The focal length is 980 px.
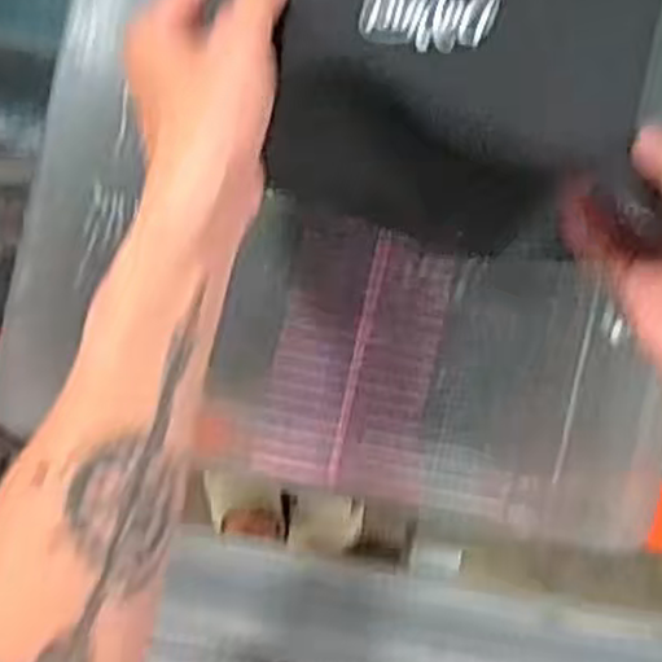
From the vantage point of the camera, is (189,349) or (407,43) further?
(407,43)

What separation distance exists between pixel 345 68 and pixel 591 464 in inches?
12.19

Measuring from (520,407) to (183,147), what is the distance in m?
0.330

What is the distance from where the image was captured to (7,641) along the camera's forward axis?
0.362 meters

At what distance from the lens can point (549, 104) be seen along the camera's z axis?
0.641 meters

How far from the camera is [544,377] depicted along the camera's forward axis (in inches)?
25.68

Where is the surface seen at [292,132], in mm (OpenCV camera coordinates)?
(-24, -125, 616)

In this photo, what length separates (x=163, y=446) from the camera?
40.9cm

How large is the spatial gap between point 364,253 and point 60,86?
8.69 inches

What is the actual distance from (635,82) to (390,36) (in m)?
0.165

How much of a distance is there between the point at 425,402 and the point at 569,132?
0.664ft

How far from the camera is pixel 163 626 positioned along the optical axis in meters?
0.623

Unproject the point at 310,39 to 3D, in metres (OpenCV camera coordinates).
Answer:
(-0.013, -0.186, 0.621)

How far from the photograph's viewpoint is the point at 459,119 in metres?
0.638

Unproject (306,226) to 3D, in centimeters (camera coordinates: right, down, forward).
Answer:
(-1.6, -6.7, 62.5)

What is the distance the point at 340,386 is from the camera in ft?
2.110

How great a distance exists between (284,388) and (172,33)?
26.9cm

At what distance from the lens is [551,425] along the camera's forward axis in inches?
25.80

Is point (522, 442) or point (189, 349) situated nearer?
point (189, 349)

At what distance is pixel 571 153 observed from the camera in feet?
2.097

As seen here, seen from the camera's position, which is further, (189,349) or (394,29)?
(394,29)
